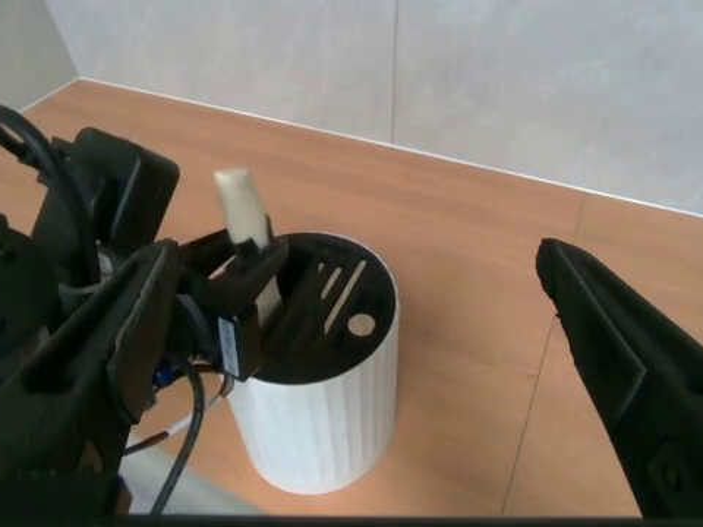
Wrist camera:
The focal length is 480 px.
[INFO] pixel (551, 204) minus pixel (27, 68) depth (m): -0.23
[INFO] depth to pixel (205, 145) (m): 0.91
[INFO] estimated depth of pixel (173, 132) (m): 0.94
